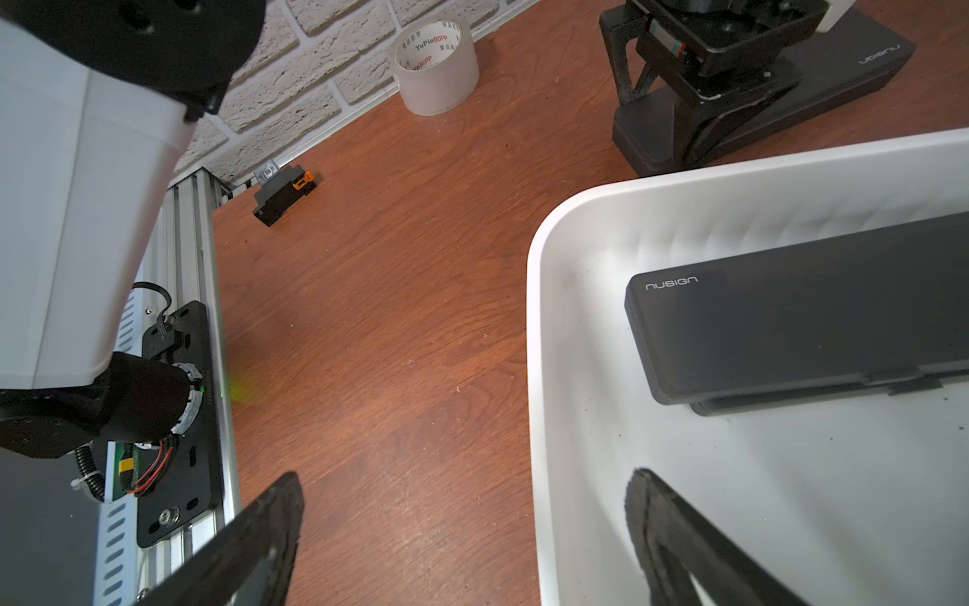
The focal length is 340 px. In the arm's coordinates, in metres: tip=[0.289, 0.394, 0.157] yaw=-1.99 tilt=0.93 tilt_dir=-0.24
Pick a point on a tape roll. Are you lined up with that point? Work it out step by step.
Tape roll: at (432, 74)
Spot straight below the gripper: (520, 481)
Error right in the image ≈ -0.070 m
Error up in the image ≈ 0.361 m
Image right, in the arm's axes = (cos(yaw), sin(yaw)) = (cos(-1.99), sin(-1.99)) = (-0.407, -0.913)
Image up, in the arm's axes = (-sin(yaw), cos(yaw)) = (0.913, -0.407)
Move = error right * image right + error up * image up = -0.070 * (-0.407, -0.913) + 0.361 * (0.913, -0.407) = (0.358, -0.083) m
Target = tip + move = (0.289, 0.394) + (0.358, -0.083) = (0.647, 0.311) m
Distance to move = sqrt(0.358^2 + (-0.083)^2) = 0.367 m
Lined up (within 0.02 m)? 0.367 >= 0.02, so no
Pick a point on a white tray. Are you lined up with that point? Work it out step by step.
White tray: at (832, 487)
Spot straight below the gripper: (520, 481)
Error right in the image ≈ 0.165 m
Error up in the image ≈ 0.000 m
Image right, in the arm's axes = (cos(yaw), sin(yaw)) = (cos(-1.99), sin(-1.99)) = (-0.407, -0.913)
Image up, in the arm's axes = (-sin(yaw), cos(yaw)) = (0.913, -0.407)
Move = error right * image right + error up * image up = 0.165 * (-0.407, -0.913) + 0.000 * (0.913, -0.407) = (-0.067, -0.151) m
Target = tip + move = (0.289, 0.394) + (-0.067, -0.151) = (0.222, 0.243) m
Distance to move = sqrt((-0.067)^2 + (-0.151)^2) = 0.165 m
Lined up (within 0.02 m)? 0.165 >= 0.02, so no
